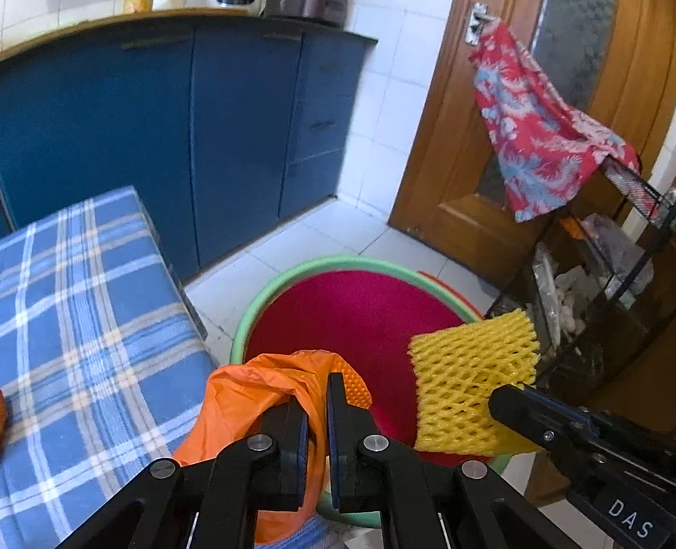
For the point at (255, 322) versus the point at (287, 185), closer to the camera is the point at (255, 322).
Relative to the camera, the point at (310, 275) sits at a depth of 29.7 cm.
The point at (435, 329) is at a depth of 32.9 cm.
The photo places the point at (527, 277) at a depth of 82.0 cm.
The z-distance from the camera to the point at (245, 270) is 102.7 cm.
